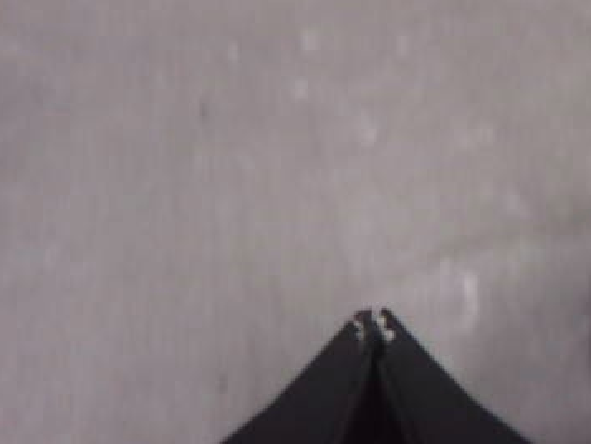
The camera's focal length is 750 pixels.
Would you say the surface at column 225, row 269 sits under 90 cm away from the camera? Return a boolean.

True

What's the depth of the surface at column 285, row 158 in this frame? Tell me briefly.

Estimated at 53.0 cm.

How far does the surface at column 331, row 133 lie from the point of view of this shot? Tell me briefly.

54.5 cm, roughly.

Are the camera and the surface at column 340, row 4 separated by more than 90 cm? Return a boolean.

False

